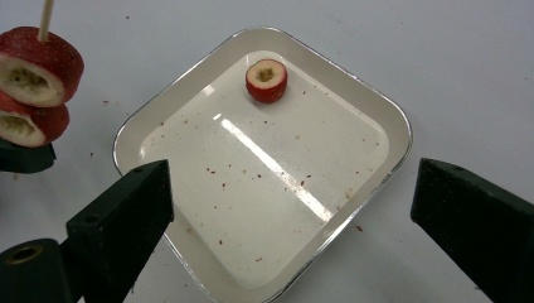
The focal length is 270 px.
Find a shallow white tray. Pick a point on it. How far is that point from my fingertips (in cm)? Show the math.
Where the fingertips would meet: pixel (288, 167), depth ≈ 11.2 cm
Shallow white tray: pixel (383, 120), depth ≈ 17.2 cm
Ahead = object depth − fingertip depth = 17.2 − 11.2 = 6.0 cm
Right of the fingertips ≈ 6.5 cm
Down from the fingertips ≈ -2.6 cm
Total distance = √(ahead² + right² + down²) = √(6.0² + 6.5² + (-2.6)²) = 9.2 cm
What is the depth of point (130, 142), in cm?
19.3
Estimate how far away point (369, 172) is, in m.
0.165
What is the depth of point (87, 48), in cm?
25.9
